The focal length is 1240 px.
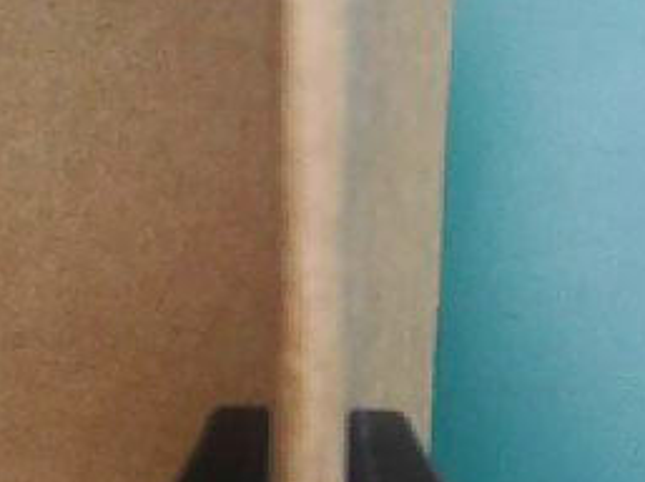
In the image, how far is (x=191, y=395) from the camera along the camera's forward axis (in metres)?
0.181

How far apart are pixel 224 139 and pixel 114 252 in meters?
0.024

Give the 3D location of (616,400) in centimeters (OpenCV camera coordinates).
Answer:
(6.9, 3.8, 29.9)

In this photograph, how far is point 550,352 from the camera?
302mm

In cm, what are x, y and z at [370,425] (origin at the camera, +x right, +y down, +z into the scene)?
(0.4, 1.7, 11.5)

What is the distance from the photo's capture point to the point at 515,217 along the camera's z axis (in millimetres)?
307

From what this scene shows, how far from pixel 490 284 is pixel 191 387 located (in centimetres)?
13.9

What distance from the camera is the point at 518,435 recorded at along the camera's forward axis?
301mm

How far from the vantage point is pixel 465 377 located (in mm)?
305

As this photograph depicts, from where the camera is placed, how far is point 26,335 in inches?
7.18

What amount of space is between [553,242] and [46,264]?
0.519 ft

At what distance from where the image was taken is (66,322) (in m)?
0.181

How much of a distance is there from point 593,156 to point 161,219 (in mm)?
159

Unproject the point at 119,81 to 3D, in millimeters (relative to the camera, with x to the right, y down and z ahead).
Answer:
(-28, -22, 172)

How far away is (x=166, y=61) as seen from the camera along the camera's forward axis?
0.170 meters

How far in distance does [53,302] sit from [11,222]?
0.52 inches

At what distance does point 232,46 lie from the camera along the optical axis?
168mm
